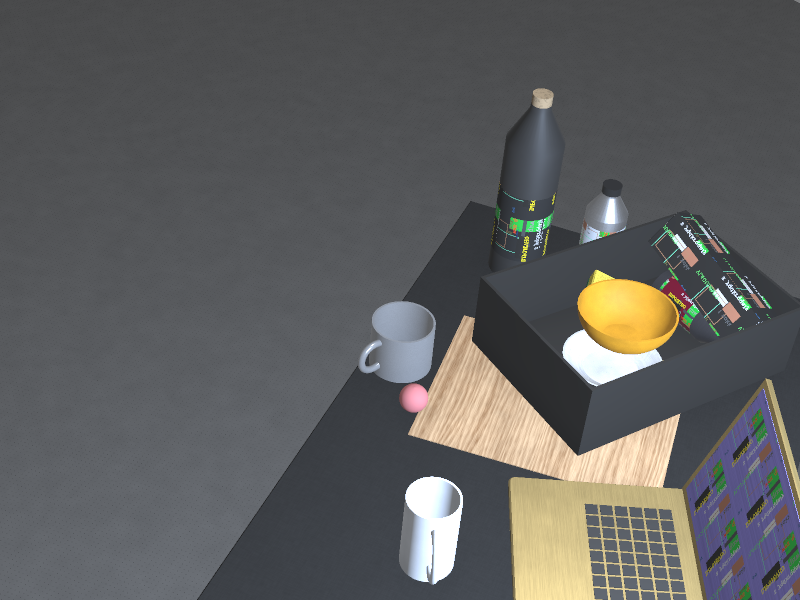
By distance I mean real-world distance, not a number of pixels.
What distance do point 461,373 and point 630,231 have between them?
0.344 meters

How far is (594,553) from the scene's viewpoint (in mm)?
1573

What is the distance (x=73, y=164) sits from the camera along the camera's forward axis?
371.6cm

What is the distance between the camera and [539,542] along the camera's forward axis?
158.2cm

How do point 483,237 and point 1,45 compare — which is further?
point 1,45

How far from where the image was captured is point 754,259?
3589 mm

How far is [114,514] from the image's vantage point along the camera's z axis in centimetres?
272.3

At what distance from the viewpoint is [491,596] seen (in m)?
1.528

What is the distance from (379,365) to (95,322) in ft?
5.164

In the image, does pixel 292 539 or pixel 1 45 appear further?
pixel 1 45

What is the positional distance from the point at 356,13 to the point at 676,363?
3.108m

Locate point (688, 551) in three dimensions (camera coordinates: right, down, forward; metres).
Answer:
(0.357, 0.311, 1.588)

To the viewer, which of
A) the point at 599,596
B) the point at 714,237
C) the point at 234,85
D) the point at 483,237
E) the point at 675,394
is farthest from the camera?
the point at 234,85

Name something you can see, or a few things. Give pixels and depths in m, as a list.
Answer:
- bottle (527, 185): 1.886 m
- mug (400, 354): 1.770 m

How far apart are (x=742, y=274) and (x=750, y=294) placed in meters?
0.045

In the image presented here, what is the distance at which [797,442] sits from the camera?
1.767 m

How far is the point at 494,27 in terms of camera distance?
14.951ft

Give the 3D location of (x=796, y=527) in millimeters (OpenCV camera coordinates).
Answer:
(428, 245, 1382)
